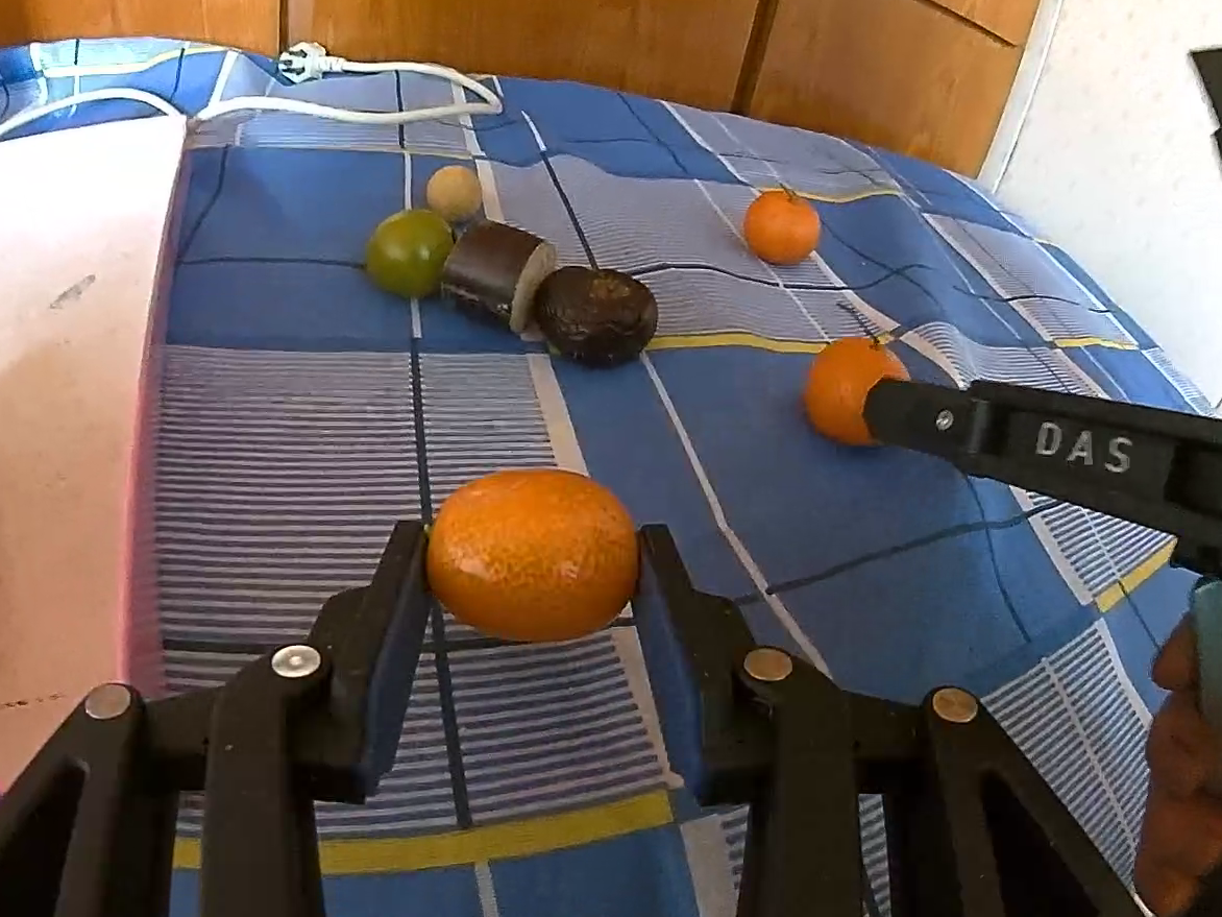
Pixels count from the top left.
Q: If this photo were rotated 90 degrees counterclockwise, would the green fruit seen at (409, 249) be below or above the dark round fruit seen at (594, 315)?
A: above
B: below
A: B
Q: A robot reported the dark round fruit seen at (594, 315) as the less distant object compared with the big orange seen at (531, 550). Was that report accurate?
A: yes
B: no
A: B
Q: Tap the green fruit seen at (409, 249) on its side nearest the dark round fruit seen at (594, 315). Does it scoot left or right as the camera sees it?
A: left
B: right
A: A
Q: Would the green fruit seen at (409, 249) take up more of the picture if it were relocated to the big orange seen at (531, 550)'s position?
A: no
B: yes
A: B
